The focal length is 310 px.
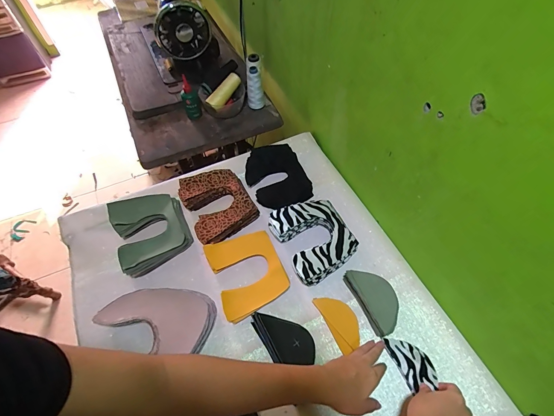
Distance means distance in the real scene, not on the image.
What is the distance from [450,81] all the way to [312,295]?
1.326 feet

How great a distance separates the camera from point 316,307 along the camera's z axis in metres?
0.558

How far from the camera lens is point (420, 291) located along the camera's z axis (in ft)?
1.908

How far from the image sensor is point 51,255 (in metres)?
1.436

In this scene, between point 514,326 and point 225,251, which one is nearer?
point 514,326

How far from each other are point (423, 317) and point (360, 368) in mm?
179

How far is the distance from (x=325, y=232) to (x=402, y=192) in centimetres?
18.3

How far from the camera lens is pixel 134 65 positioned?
1.000 m

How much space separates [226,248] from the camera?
0.616 meters

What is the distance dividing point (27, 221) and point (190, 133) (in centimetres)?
131.9

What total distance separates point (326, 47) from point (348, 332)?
540 millimetres

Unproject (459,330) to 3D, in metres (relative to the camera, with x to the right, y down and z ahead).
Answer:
(0.314, 0.211, 0.533)

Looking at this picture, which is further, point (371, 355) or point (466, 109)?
point (371, 355)

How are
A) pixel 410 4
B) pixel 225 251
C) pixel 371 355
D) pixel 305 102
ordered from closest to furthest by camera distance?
pixel 410 4
pixel 371 355
pixel 225 251
pixel 305 102

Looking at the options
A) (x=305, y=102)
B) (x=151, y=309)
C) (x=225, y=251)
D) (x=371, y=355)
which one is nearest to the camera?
(x=371, y=355)

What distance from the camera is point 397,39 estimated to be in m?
0.438

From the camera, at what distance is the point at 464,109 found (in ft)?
1.236

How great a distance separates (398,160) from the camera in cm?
53.1

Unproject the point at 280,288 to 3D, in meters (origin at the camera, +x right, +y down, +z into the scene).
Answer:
(0.006, 0.145, 0.561)

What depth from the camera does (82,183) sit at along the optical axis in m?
1.749

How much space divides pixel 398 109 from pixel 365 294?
0.312m

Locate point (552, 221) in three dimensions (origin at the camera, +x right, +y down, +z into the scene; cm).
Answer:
(29.2, 1.5, 32.6)

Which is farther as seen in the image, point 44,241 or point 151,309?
point 44,241
